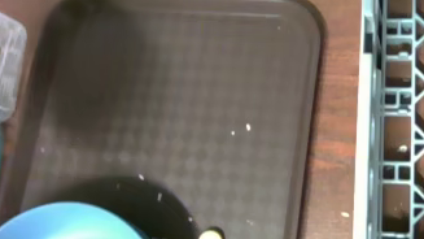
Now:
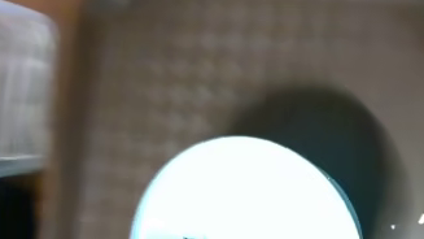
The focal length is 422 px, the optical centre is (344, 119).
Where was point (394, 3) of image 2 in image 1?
[237, 18]
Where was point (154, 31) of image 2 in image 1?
[97, 33]
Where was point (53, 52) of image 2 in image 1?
[23, 45]
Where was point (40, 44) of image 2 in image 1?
[16, 39]
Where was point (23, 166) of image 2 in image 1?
out of view
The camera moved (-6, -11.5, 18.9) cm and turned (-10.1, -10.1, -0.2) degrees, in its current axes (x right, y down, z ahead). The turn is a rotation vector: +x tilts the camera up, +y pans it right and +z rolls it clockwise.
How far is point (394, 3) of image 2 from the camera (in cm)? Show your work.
In image 1: (237, 18)
Lens distortion: small
Without the rotation = (237, 18) rotated by (10.1, 10.1, 0.2) degrees = (310, -61)
Shift in x = 310 - 394 = -84 px
Pixels from centre = 310 - 344 = -34 px
Depth = (focal length × move right - pixels from centre × move ahead) / shift = (422 × (-6) - (-34) × 18.9) / (-84) = (-2532 - (-642.6)) / (-84) = -1889.4 / (-84) = 22.5 cm
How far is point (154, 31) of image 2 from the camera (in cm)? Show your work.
In image 1: (97, 33)
Lens distortion: small
Without the rotation = (97, 33) rotated by (10.1, 10.1, 0.2) degrees = (179, -38)
Shift in y = -38 - 31 = -69 px
Pixels from centre = -38 - 119 = -157 px
Depth = (focal length × move down - pixels from centre × move ahead) / shift = (422 × (-11.5) - (-157) × 18.9) / (-69) = (-4853 - (-2967.3)) / (-69) = -1885.7 / (-69) = 27.3 cm
